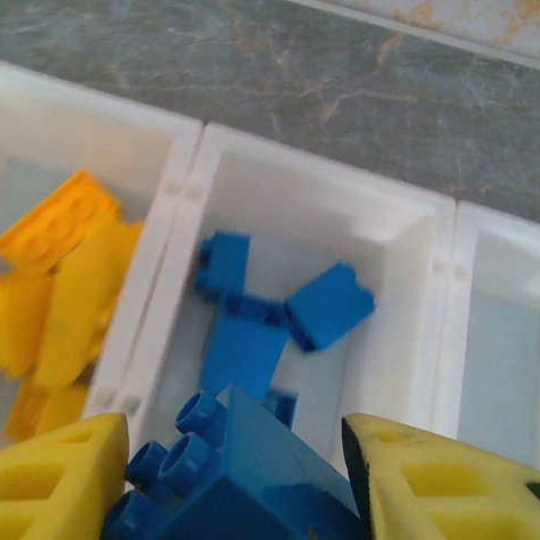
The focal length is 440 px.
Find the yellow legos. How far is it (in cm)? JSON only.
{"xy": [55, 293], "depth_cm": 18.1}
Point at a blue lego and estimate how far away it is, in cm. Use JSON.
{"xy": [234, 485], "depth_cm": 6.5}
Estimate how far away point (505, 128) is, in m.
0.319
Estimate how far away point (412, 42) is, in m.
0.328
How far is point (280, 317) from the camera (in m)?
0.219
